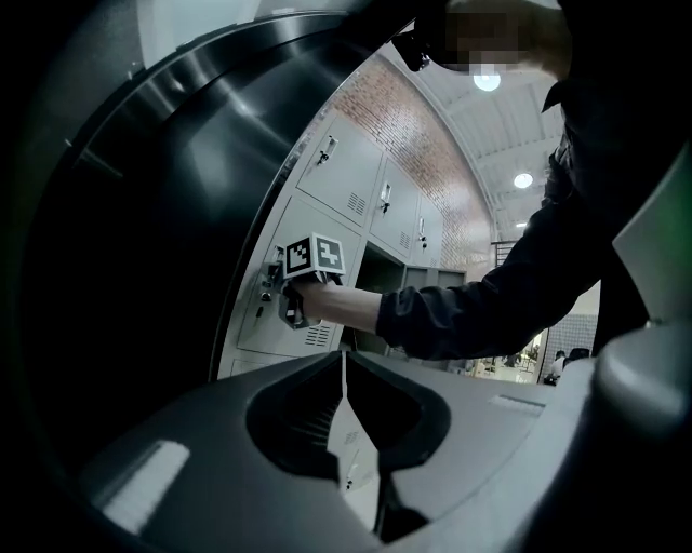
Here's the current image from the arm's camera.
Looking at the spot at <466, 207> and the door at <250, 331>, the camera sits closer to the door at <250, 331>.
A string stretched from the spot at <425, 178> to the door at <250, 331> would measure 2.23 m.
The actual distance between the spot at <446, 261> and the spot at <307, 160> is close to 2.07 m.
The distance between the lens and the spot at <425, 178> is 1.71 m.
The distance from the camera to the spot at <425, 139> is 1.81 m.
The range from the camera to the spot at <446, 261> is 1.93 m.
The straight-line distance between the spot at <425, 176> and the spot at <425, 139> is 0.77 m.
